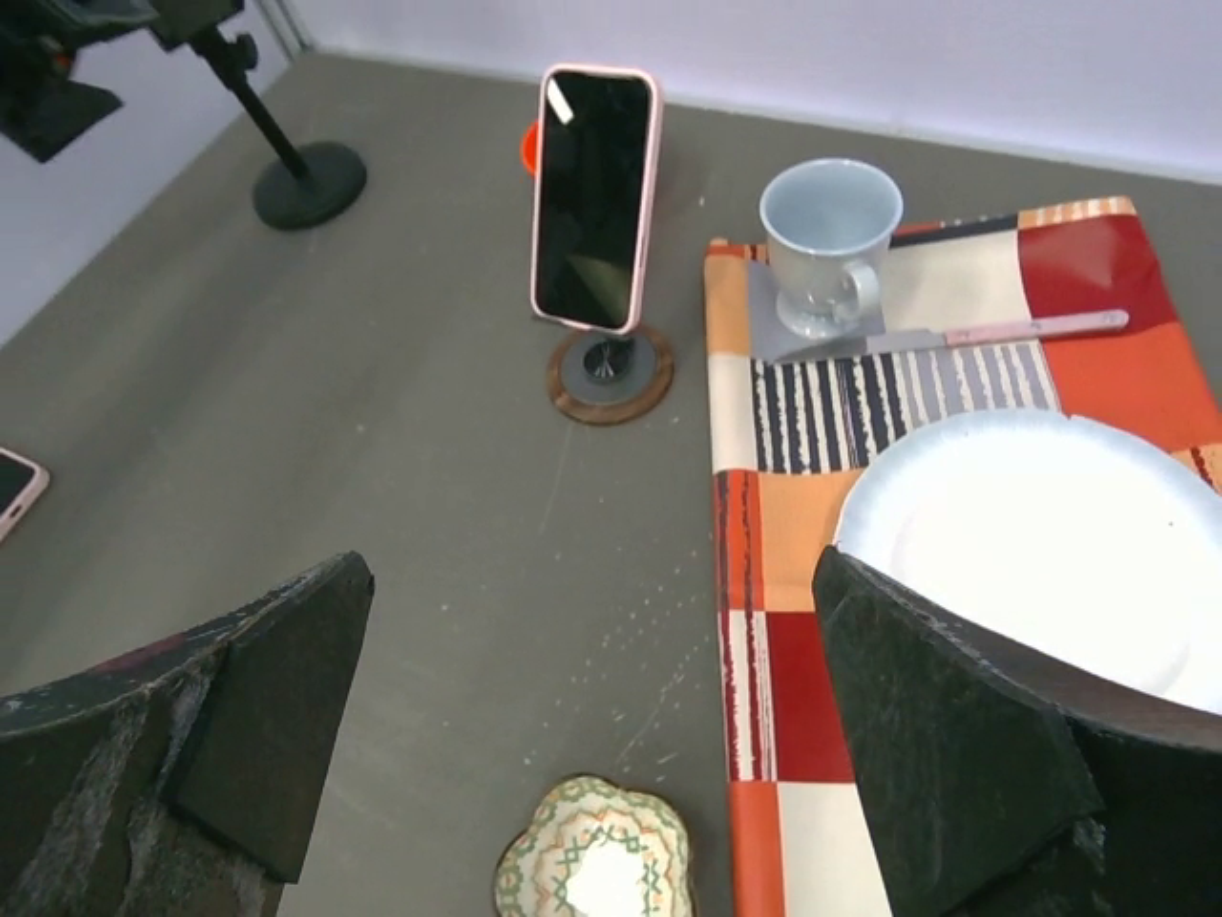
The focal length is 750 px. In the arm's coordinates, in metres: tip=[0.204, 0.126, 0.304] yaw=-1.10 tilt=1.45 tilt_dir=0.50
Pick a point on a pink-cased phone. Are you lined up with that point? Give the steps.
Pink-cased phone: at (562, 67)
Spot straight below the gripper: (694, 804)
Error right in the image ≈ -0.041 m
Error up in the image ≈ 0.359 m
Image right, in the arm's axes = (cos(yaw), sin(yaw)) = (cos(-1.10), sin(-1.10)) = (0.454, -0.891)
Image up, in the arm's axes = (-sin(yaw), cos(yaw)) = (0.891, 0.454)
Move = error right × image right + error up × image up = -0.041 × (0.454, -0.891) + 0.359 × (0.891, 0.454) = (0.301, 0.200) m
Goal = tip + move = (0.204, 0.126) + (0.301, 0.200) = (0.505, 0.326) m
Length of the move = √(0.301² + 0.200²) = 0.361 m
Lined up (within 0.02 m)? 0.361 ≥ 0.02, so no
